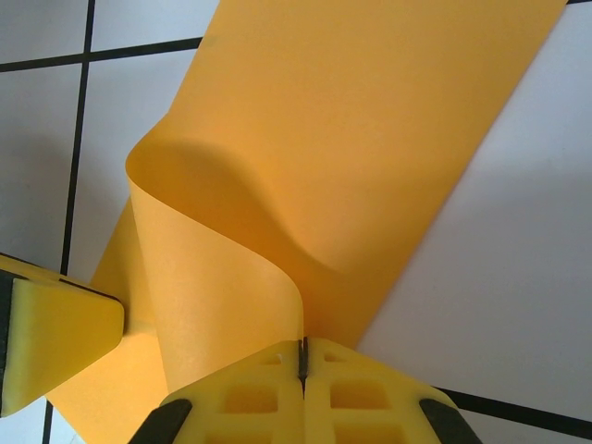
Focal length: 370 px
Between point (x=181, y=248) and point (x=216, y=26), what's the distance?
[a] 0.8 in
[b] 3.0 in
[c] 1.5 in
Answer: b
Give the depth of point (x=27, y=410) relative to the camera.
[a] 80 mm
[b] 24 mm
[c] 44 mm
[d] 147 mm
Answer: d
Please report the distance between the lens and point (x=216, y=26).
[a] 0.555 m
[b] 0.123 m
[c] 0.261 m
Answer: b
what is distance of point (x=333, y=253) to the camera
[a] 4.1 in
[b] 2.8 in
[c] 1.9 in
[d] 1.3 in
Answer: a
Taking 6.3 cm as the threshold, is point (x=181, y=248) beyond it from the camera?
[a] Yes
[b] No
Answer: a
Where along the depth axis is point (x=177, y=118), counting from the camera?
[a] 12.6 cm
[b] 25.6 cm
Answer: a
